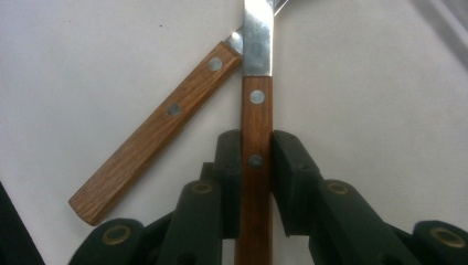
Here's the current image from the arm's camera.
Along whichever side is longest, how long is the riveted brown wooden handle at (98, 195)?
I'd say 0.095 meters.

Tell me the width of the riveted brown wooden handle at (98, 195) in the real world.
Probably around 0.014 meters.

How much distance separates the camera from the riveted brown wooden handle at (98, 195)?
About 0.102 meters.

